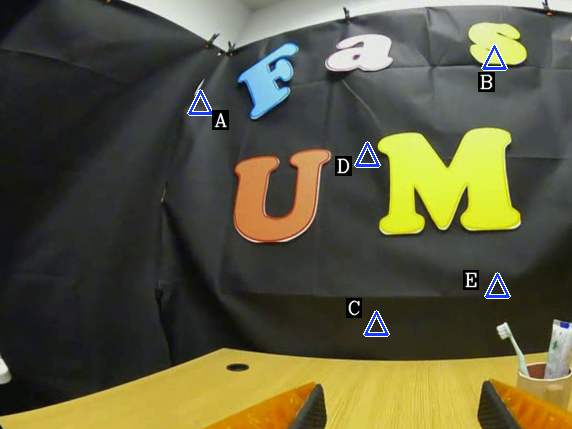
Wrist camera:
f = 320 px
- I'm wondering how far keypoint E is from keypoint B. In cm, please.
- about 56.1 centimeters
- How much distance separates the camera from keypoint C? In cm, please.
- about 51.5 centimeters
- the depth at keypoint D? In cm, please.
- about 58.7 centimeters
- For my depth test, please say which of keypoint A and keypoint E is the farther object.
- keypoint A
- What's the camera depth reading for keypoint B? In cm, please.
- about 51.3 centimeters
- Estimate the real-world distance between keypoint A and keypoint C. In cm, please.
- about 77.5 centimeters
